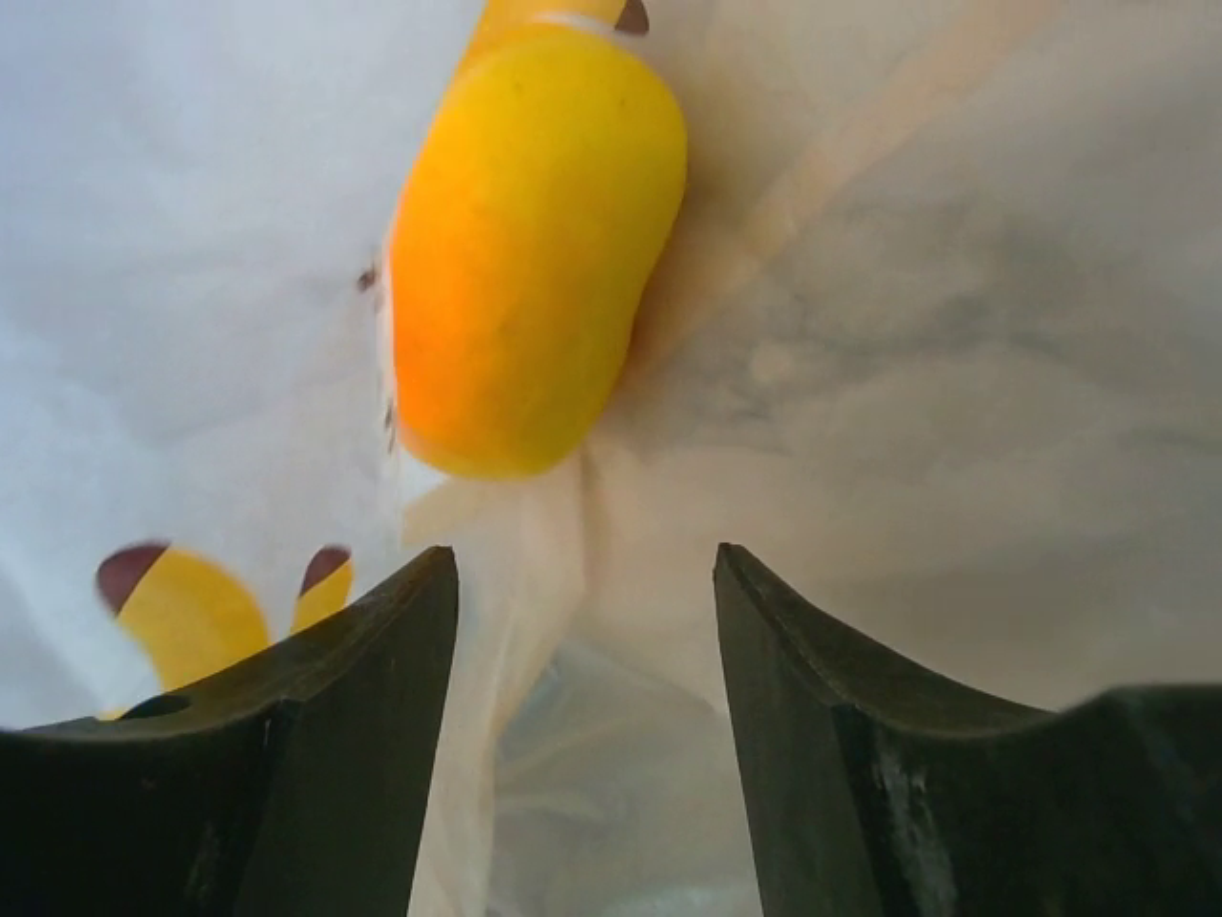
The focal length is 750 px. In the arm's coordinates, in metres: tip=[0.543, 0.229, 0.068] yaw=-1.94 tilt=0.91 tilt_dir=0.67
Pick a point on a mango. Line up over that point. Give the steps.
Mango: pixel (541, 199)
Where the gripper would land: (734, 487)
Gap right in the picture ≈ -0.012 m
Gap up in the picture ≈ 0.067 m
Picture right, in the arm's axes = (cos(yaw), sin(yaw)) = (cos(-1.94), sin(-1.94)) = (-0.361, -0.933)
Picture up, in the arm's axes = (-sin(yaw), cos(yaw)) = (0.933, -0.361)
Move = gap right · picture right + gap up · picture up = -0.012 · (-0.361, -0.933) + 0.067 · (0.933, -0.361) = (0.067, -0.013) m
New position = tip + move = (0.543, 0.229) + (0.067, -0.013) = (0.610, 0.216) m
Distance to move = √(0.067² + (-0.013)²) = 0.068 m
Already lined up (within 0.02 m)? 0.068 ≥ 0.02, so no
